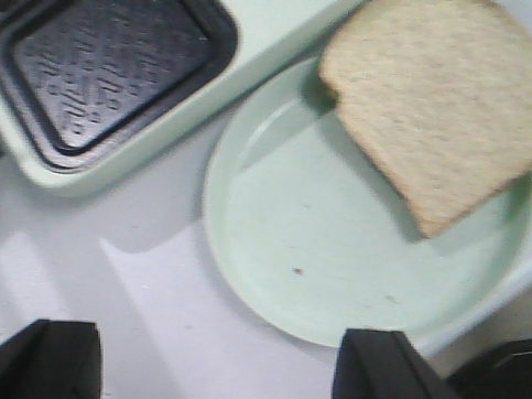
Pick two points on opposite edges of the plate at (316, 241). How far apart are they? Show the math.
Actual span ≈ 17.5 cm
Edge pixels: (216, 150), (485, 296)
Apparent span = √((485 − 216)² + (296 − 150)²) = 306 px
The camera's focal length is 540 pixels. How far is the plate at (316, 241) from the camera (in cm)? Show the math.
Depth = focal length × actual span ÷ apparent span = 540 × 17.5 ÷ 306 = 30.9 cm
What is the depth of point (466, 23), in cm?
31.1
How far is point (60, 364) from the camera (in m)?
0.098
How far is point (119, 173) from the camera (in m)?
0.330
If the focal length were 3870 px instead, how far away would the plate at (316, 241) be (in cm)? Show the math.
Depth = focal length × actual span ÷ apparent span = 3870 × 17.5 ÷ 306 = 221.3 cm
